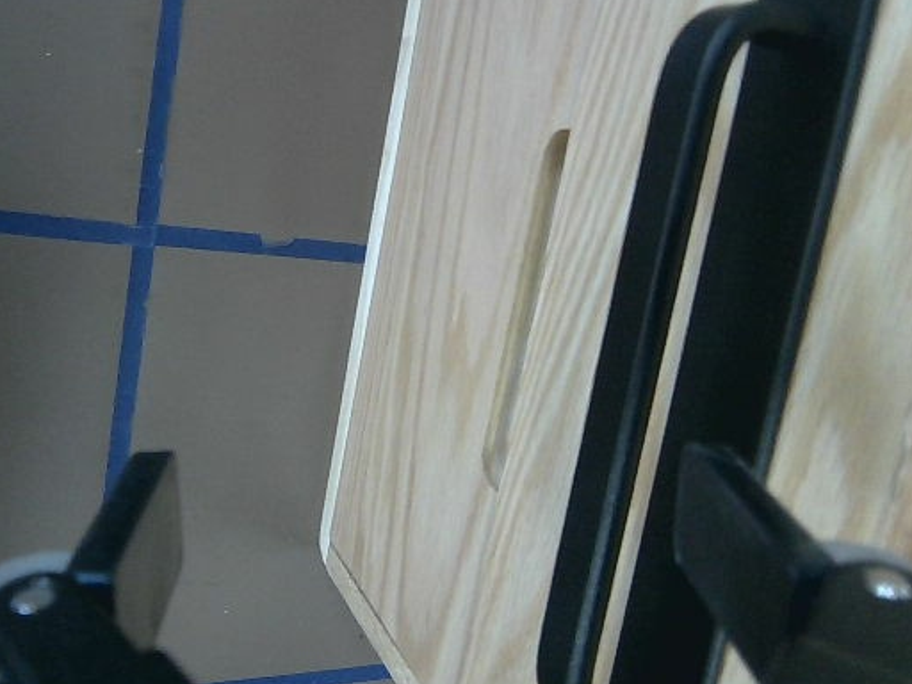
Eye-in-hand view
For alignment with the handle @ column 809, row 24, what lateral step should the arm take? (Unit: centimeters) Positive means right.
+8.1

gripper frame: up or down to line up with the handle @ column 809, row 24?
up

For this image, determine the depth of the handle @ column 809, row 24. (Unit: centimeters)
17.5

